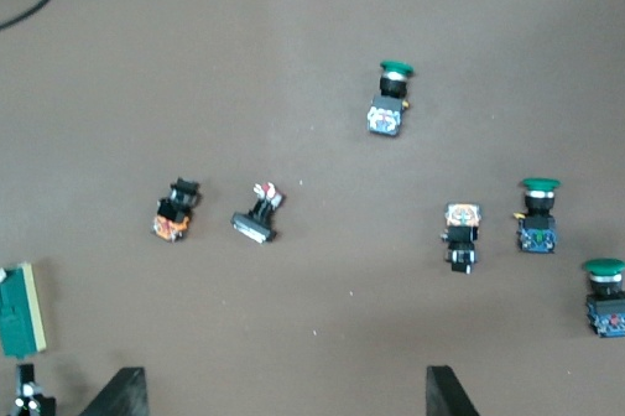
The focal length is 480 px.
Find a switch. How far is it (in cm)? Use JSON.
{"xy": [10, 306], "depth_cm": 62.3}
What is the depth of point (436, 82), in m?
0.541
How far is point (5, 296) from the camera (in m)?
0.617
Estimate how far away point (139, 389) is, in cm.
14.6
